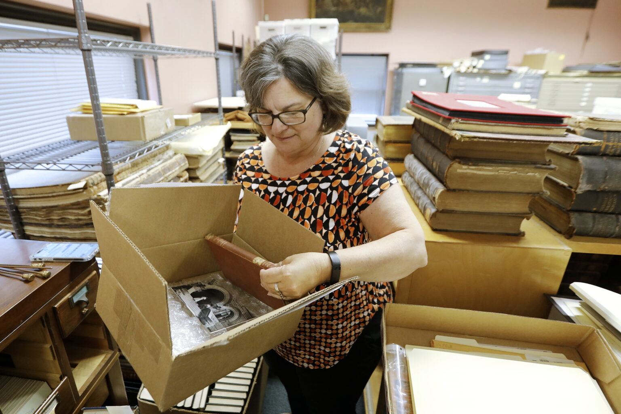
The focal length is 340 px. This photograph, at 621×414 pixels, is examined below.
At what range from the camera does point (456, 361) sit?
817 mm

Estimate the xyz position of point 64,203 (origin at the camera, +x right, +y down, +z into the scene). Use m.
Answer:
(-0.89, -0.01, 1.21)

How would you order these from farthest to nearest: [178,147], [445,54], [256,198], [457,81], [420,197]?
1. [445,54]
2. [457,81]
3. [178,147]
4. [420,197]
5. [256,198]

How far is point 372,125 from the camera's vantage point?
3.21m

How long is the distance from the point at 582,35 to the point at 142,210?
6.97 m

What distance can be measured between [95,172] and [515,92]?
490 centimetres

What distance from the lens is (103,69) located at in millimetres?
1938

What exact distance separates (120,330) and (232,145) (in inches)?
108

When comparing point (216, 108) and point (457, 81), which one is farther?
point (457, 81)

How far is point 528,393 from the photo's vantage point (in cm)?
74

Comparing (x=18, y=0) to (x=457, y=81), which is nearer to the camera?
(x=18, y=0)

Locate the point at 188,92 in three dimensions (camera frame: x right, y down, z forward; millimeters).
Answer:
(-1008, -945, 2773)

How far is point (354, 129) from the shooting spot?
2.33 meters

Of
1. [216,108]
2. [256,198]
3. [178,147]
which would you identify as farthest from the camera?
[216,108]

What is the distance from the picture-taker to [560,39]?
527cm

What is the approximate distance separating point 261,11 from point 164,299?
5.99m

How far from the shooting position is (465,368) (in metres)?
0.80

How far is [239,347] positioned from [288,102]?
0.57 m

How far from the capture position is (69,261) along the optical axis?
92 cm

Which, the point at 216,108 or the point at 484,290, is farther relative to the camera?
the point at 216,108

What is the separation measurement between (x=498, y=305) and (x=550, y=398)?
21.1 inches

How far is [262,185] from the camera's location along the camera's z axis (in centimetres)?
98

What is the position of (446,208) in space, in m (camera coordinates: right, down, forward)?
(0.48, 0.01, 1.19)
